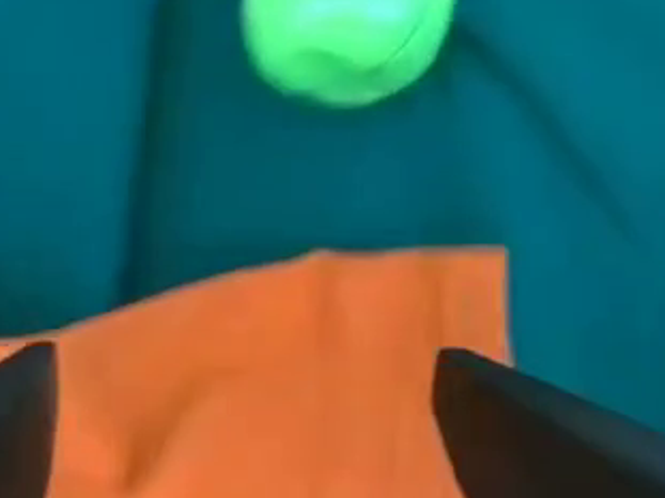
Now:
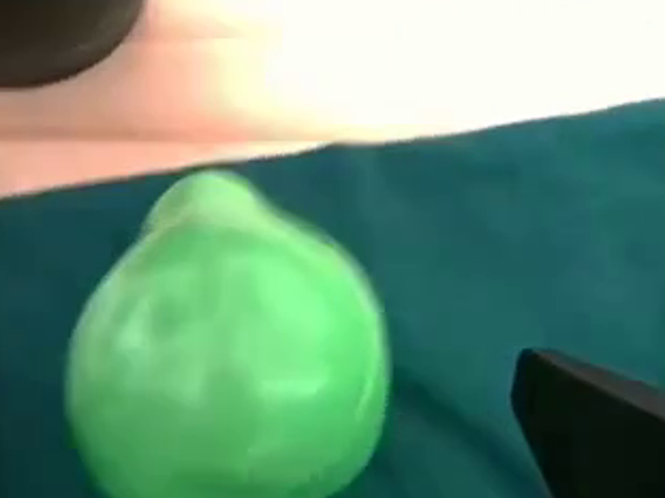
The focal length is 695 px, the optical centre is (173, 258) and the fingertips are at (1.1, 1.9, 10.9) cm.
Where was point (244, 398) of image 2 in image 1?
[348, 10]
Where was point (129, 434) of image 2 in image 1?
[273, 25]
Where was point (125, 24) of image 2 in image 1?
out of view
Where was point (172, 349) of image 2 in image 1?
out of view
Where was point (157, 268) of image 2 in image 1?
out of view
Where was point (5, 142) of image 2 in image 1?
out of view
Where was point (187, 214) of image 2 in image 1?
out of view
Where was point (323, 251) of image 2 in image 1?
out of view
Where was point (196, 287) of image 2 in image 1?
out of view
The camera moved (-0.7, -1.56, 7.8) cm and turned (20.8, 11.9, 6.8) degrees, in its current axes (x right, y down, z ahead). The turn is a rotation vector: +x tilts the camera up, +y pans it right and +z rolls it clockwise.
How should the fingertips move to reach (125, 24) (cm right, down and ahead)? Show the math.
In image 1: out of view, so can't triangulate
Depth by eye ≈ 15.7 cm
Right of the camera = (x - centre x) * depth / focal length = (125 - 173) * 15.7 / 695 = -1.1 cm
Down from the camera = (y - centre y) * depth / focal length = (24 - 258) * 15.7 / 695 = -5.3 cm
From the fingertips = (right, down, depth) - fingertips = (-1.1, -5.3, 15.7) - (1.1, 1.9, 10.9) = (-2.2, -7.2, 4.8) cm
If I closed now, would that point be between the fingertips? no
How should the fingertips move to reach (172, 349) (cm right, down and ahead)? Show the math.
In image 1: out of view, so can't triangulate
Depth by eye ≈ 10.0 cm
Right of the camera = (x - centre x) * depth / focal length = (172 - 173) * 10.0 / 695 = 0.0 cm
Down from the camera = (y - centre y) * depth / focal length = (349 - 258) * 10.0 / 695 = 1.3 cm
From the fingertips = (right, down, depth) - fingertips = (0.0, 1.3, 10.0) - (1.1, 1.9, 10.9) = (-1.1, -0.6, -0.9) cm
If I closed now, would that point be between the fingertips? yes
